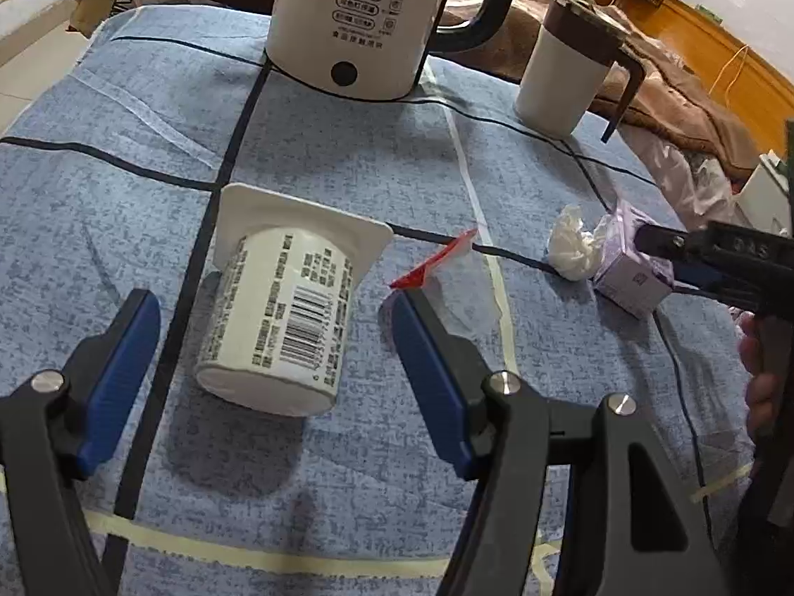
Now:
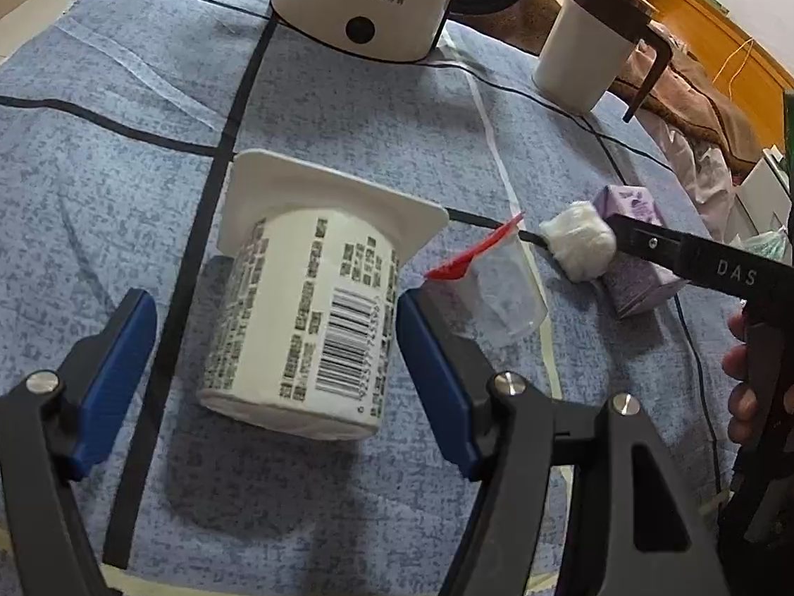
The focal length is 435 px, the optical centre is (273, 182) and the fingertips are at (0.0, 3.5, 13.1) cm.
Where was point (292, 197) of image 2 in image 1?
[266, 219]
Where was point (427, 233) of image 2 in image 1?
[378, 247]
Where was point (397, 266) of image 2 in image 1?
[351, 272]
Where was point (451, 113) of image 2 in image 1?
[427, 145]
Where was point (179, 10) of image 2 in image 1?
[182, 61]
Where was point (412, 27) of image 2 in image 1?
[391, 69]
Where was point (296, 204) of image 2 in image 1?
[269, 224]
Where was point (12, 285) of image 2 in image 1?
[46, 294]
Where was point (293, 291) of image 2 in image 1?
[264, 288]
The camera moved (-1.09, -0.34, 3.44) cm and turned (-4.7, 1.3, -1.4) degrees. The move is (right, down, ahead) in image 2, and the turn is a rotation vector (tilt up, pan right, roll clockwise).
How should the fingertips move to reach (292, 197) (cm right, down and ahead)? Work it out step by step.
Same point in image 1: (266, 219)
Lens distortion: small
With the camera's turn undone = (266, 219) rotated by (4.7, -1.3, 1.4) degrees = (256, 183)
Parallax in x = 256 − 292 = -36 px
Pixels from centre = 256 − 273 = -17 px
Depth = (focal length × move right − pixels from centre × move ahead) / parallax = (435 × (-1.09) − (-17) × 3.44) / (-36) = (-474.15 − (-58.48)) / (-36) = -415.67 / (-36) = 11.5 cm
Right of the camera = (x − centre x) × depth / focal length = (292 − 273) × 11.5 / 435 = 0.5 cm
Down from the camera = (y − centre y) × depth / focal length = (197 − 182) × 11.5 / 435 = 0.4 cm
Offset = (right, down, depth) − fingertips = (0.5, 0.4, 11.5) − (0.0, 3.5, 13.1) = (0.5, -3.1, -1.6) cm
Would closing now pinch that exact spot? no
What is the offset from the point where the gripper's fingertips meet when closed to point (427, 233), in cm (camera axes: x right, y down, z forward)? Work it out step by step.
Same point in image 1: (378, 247)
Lens distortion: too large to triangulate
Depth by eye ≈ 11.6 cm
Right of the camera ≈ 4.3 cm
Down from the camera ≈ 1.4 cm
Offset = (right, down, depth) − fingertips = (4.3, 1.4, 11.6) − (0.0, 3.5, 13.1) = (4.3, -2.1, -1.5) cm
Would closing now pinch that exact spot? no
